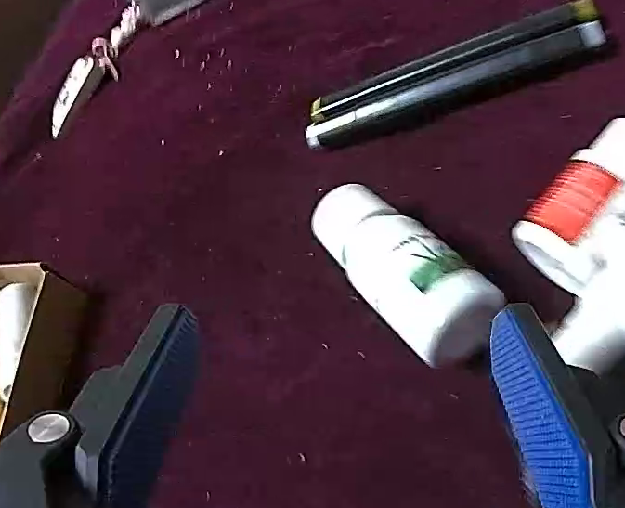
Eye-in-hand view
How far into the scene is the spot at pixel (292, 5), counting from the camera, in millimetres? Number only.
351
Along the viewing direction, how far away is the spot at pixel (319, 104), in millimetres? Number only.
271
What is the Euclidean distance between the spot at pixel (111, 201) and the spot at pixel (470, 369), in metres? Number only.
0.271
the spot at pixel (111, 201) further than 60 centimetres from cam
No.
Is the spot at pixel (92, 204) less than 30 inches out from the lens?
Yes.
